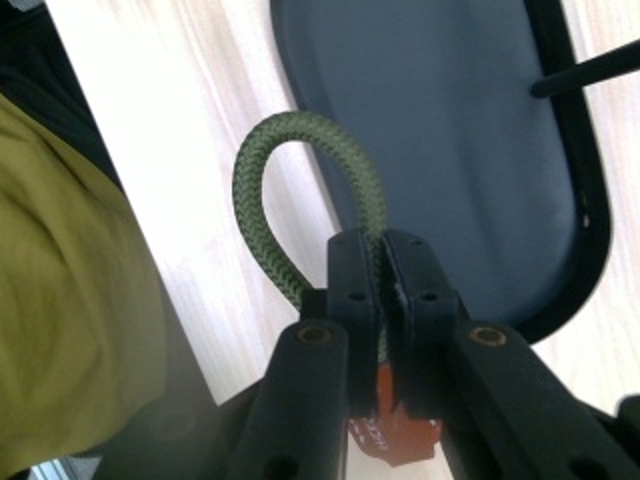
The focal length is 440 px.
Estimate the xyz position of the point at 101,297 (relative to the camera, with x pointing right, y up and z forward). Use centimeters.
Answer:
(-17.6, -4.6, 35.4)

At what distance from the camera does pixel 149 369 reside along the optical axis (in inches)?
15.52

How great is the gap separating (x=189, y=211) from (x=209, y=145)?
47 mm

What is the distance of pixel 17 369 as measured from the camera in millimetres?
341

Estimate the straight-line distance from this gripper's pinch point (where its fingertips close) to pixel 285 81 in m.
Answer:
0.200

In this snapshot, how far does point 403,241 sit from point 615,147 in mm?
241

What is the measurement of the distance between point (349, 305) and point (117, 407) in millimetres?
394

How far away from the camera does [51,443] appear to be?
0.388m

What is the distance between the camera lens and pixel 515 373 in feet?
0.201

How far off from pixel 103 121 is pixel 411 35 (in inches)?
8.14

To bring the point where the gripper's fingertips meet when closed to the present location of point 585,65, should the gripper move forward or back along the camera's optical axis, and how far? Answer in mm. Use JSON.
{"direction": "forward", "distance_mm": 90}

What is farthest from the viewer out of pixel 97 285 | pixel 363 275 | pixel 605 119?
pixel 97 285

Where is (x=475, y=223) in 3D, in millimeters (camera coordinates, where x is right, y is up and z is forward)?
(102, 11, 283)

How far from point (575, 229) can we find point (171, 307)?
0.328m

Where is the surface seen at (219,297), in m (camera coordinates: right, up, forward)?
(-0.071, -0.041, 0.310)

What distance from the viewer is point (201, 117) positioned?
285 mm

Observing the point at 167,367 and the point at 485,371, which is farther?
the point at 167,367

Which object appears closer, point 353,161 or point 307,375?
point 307,375

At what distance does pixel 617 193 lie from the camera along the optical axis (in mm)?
274

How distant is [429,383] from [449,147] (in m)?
0.221

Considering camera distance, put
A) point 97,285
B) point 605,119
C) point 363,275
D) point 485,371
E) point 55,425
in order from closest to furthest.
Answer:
point 485,371 → point 363,275 → point 605,119 → point 97,285 → point 55,425

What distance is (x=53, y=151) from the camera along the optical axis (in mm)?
372

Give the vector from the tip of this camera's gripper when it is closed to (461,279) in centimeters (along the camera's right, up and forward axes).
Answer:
(8.3, -1.8, 17.9)

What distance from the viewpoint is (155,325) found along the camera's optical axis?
0.385 m

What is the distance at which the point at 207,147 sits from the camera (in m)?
0.289

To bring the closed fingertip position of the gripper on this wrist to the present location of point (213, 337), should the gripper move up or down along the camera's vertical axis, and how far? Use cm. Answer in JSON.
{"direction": "down", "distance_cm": 6.2}

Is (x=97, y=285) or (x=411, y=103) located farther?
(x=97, y=285)
